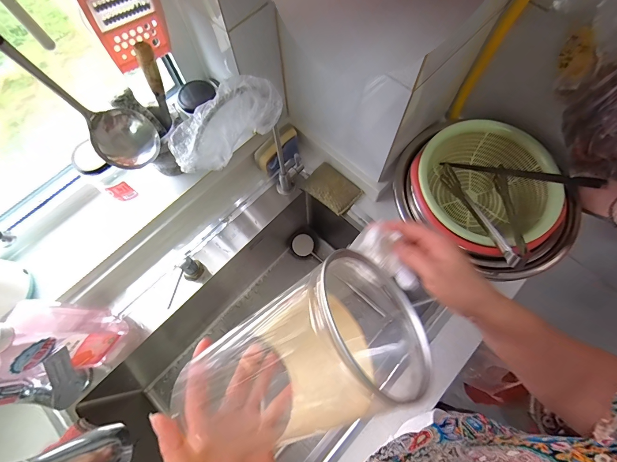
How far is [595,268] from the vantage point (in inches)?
28.15

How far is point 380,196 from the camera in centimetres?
65.2

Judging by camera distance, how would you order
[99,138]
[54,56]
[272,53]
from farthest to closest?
[54,56], [272,53], [99,138]

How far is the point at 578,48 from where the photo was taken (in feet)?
1.453

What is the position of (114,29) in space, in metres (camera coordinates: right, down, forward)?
(-0.280, -0.290, 0.442)

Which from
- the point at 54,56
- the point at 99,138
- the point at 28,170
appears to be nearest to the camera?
the point at 99,138

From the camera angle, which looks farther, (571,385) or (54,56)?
(54,56)

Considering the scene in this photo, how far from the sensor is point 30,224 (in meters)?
0.571

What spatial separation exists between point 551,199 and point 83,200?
0.893 metres

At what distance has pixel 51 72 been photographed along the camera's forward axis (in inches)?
24.22

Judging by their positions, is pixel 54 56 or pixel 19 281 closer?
pixel 19 281

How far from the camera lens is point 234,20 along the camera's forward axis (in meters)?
0.435

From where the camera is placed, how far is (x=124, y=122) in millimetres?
479

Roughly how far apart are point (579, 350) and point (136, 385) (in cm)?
83.9

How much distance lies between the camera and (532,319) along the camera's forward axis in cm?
31.8

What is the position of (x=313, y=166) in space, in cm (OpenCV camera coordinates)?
(1.2, -15.1, 71.5)

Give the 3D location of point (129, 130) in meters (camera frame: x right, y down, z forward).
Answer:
(-0.286, -0.162, 0.492)

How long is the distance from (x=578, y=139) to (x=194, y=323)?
85.4cm

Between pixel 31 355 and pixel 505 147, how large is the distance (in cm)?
81.8

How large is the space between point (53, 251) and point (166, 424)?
52.8cm

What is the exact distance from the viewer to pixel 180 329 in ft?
2.600

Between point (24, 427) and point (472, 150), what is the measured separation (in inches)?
41.18

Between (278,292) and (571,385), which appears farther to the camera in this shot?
(278,292)
